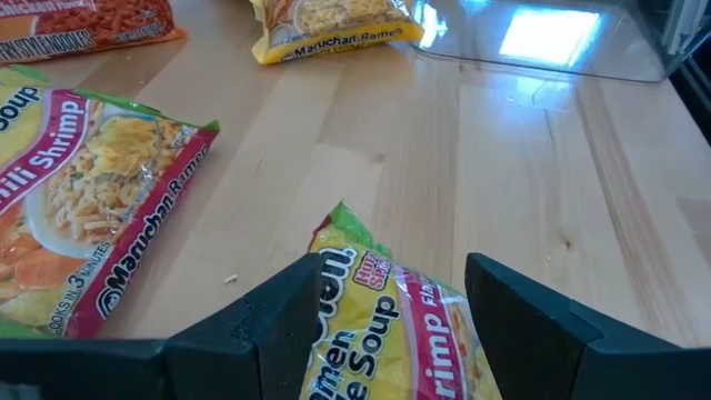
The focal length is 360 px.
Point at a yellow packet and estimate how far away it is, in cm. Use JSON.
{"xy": [312, 27], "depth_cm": 27.8}
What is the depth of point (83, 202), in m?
0.158
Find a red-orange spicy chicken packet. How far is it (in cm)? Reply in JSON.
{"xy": [50, 28], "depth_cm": 26.9}
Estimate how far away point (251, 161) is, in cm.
22.9
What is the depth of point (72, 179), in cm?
16.2
